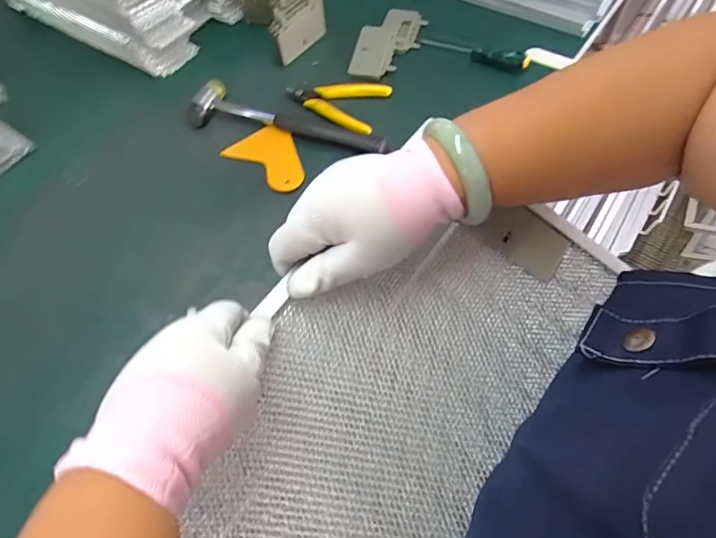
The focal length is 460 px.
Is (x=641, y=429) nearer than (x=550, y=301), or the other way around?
(x=641, y=429)

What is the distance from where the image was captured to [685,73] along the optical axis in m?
0.268

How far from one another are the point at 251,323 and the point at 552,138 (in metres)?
0.226

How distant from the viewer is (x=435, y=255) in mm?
359

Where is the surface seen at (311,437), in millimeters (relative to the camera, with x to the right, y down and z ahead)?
(-33, 121, 332)

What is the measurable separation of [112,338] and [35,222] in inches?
6.25

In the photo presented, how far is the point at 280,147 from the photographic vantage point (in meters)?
0.521

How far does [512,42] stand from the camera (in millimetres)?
662

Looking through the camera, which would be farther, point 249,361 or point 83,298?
point 83,298

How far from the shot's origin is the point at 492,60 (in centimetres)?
57.9

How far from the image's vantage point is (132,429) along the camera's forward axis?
0.197m

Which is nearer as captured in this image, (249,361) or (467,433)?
(249,361)

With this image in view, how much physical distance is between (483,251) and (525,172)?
6.9cm

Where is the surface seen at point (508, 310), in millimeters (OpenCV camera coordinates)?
(116, 32, 358)

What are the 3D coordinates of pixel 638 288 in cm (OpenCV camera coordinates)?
(16.0, 1.1, 26.5)

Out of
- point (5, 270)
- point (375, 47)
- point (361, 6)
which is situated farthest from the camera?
point (361, 6)

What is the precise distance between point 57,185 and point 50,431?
275mm

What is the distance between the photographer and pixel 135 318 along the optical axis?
56.6 cm

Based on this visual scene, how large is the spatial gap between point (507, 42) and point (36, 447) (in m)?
0.770

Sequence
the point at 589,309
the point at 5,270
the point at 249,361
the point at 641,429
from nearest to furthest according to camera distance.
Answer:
the point at 641,429
the point at 249,361
the point at 589,309
the point at 5,270

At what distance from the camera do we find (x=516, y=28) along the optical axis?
2.116 ft

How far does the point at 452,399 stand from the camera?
357 mm

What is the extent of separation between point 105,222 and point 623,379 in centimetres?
55.7
